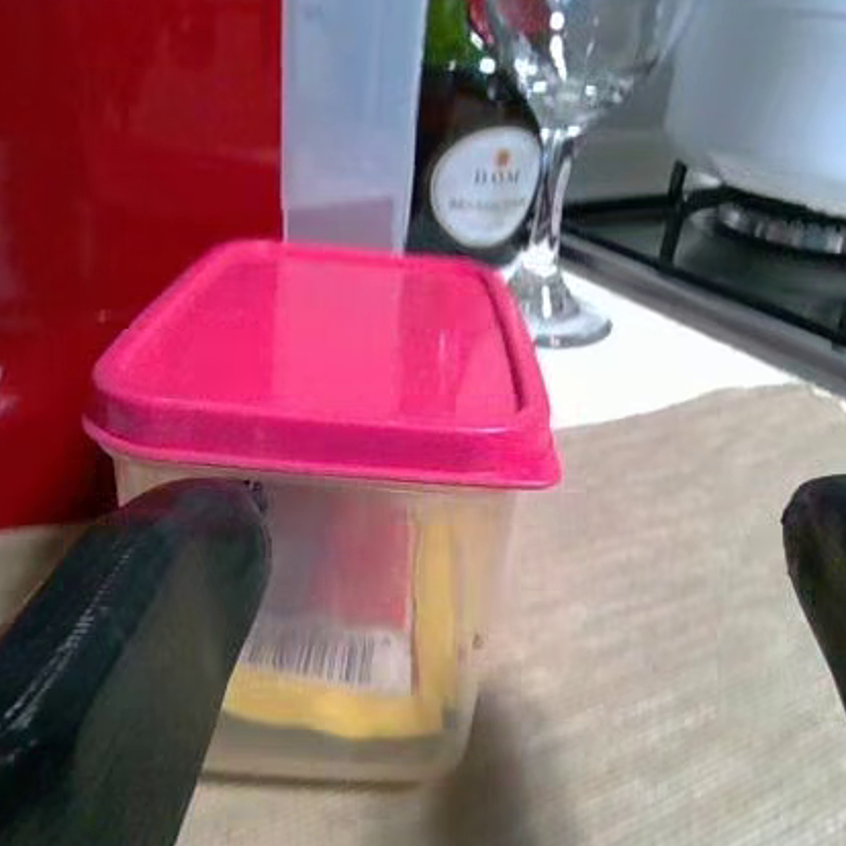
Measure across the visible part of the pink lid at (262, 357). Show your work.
True size ≈ 6.9 cm
Edge pixels: (112, 347), (540, 376)
Size in pixels = √((540 − 112)² + (376 − 347)²) = 429 px
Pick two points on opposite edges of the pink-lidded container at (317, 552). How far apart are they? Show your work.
True size ≈ 10.9 cm
Edge pixels: (307, 778), (331, 247)
Size in pixels = √((331 − 307)² + (778 − 247)²) = 532 px
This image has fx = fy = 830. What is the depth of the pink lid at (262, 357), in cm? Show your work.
Distance from the camera = focal length × true size ÷ size in pixels = 830 × 6.9 ÷ 429 = 13.3 cm
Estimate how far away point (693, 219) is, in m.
0.474
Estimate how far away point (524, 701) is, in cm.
16.4
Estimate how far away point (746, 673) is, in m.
0.177
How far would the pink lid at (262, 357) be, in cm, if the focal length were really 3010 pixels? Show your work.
Distance from the camera = focal length × true size ÷ size in pixels = 3010 × 6.9 ÷ 429 = 48.4 cm
